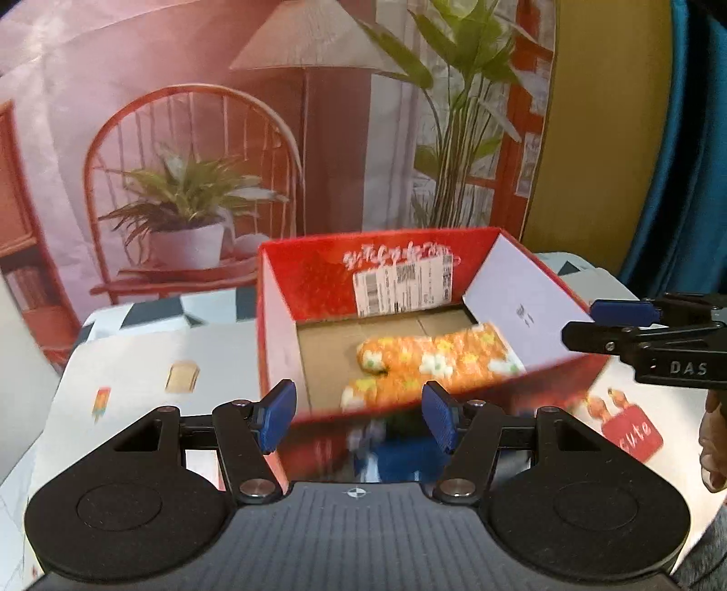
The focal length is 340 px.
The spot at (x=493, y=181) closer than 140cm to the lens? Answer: Yes.
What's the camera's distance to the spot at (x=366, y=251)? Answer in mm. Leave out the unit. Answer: 392
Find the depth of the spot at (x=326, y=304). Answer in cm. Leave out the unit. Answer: 42.1
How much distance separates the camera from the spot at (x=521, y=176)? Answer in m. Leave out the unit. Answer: 0.627
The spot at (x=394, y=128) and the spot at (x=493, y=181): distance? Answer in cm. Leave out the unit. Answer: 24.3
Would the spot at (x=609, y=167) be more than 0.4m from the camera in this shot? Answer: Yes.
